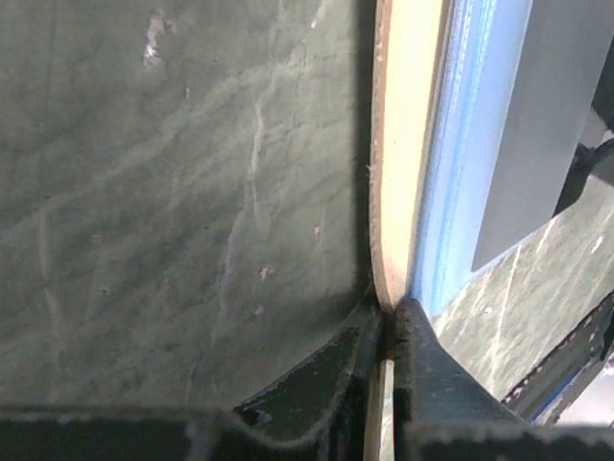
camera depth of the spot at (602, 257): 0.297m
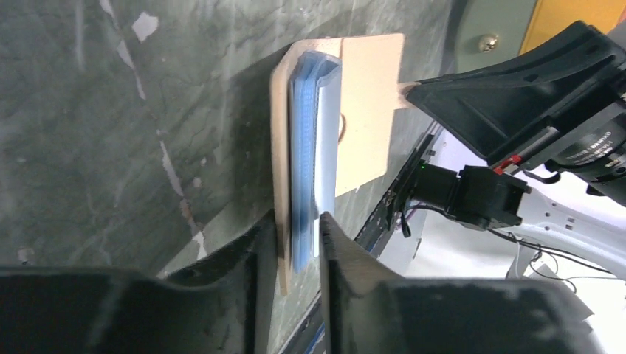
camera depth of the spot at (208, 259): 0.089m
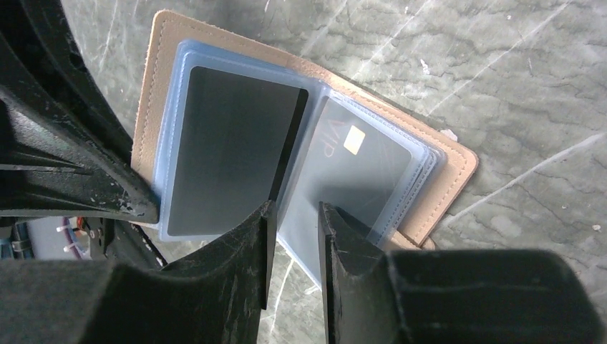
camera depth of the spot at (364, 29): 0.137m
